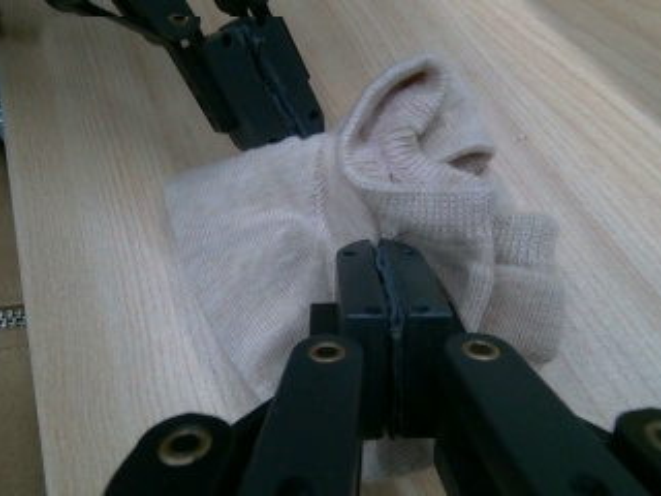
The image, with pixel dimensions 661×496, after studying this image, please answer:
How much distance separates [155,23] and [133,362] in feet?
0.29

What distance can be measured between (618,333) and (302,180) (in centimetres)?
8.6

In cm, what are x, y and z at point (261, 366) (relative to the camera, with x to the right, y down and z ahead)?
(-1.5, 2.7, 10.1)

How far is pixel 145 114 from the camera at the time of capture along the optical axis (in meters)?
0.17

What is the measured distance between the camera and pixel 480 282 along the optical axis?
0.09 meters

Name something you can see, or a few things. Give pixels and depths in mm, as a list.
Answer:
- beige sock (312, 249): 102 mm

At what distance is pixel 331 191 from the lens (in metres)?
0.10

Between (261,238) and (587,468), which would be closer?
(587,468)

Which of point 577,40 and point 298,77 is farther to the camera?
point 577,40

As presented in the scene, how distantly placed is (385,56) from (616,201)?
0.09 meters

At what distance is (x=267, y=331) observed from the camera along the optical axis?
0.10 m

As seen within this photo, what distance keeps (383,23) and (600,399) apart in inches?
5.74

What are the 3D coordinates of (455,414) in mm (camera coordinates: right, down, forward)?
(17, 23, 61)

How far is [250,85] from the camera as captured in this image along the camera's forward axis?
12.0 centimetres

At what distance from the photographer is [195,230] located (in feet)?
0.40

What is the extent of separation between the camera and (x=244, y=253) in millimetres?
106

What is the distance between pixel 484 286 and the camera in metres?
0.09

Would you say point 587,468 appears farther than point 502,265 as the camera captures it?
No
